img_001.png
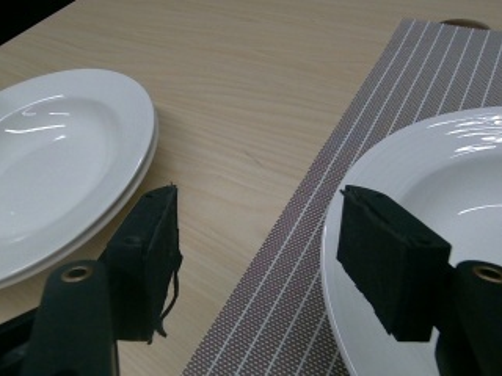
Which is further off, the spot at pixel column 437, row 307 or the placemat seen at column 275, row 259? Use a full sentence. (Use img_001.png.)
Depth comparison of the spot at pixel column 437, row 307 and the placemat seen at column 275, row 259: the farther is the placemat seen at column 275, row 259.

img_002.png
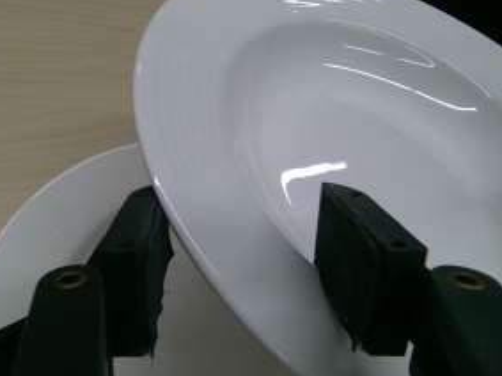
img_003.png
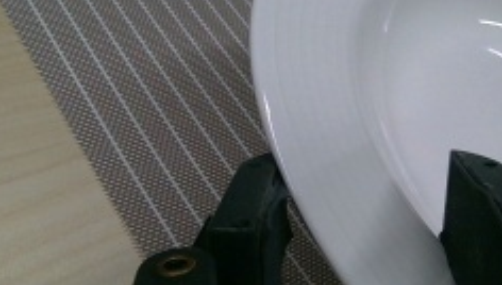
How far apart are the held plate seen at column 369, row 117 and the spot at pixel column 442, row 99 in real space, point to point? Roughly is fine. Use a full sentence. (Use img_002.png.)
Measured in 3D, the distance from the held plate seen at column 369, row 117 to the spot at pixel column 442, row 99 is 0.04 meters.

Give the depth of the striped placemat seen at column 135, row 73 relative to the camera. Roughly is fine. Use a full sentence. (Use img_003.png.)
The striped placemat seen at column 135, row 73 lies at roughly 0.24 meters from the camera.

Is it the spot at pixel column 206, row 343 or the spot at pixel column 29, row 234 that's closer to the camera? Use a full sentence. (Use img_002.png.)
The nearer to the camera, of the spot at pixel column 206, row 343 and the spot at pixel column 29, row 234, is the spot at pixel column 29, row 234.

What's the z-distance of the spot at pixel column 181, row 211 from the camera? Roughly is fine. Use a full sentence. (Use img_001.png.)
From where the picture was taken, the spot at pixel column 181, row 211 is about 0.24 meters away.

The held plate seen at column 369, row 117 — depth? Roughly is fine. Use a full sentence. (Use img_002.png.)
The distance between the camera and the held plate seen at column 369, row 117 comes out to 0.19 meters.

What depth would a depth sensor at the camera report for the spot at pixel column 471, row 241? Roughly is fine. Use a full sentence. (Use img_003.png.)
The distance from the camera to the spot at pixel column 471, row 241 is 0.08 meters.

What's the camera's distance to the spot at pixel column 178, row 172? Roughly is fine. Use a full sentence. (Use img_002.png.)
The spot at pixel column 178, row 172 lies at roughly 0.09 meters from the camera.

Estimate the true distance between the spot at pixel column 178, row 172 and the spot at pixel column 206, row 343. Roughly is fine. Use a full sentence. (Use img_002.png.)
From the spot at pixel column 178, row 172 to the spot at pixel column 206, row 343 it is 0.13 meters.

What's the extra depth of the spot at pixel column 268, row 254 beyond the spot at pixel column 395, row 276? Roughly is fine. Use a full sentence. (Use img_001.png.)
With the spot at pixel column 395, row 276 set to zero depth, the spot at pixel column 268, row 254 sits at 0.14 meters.

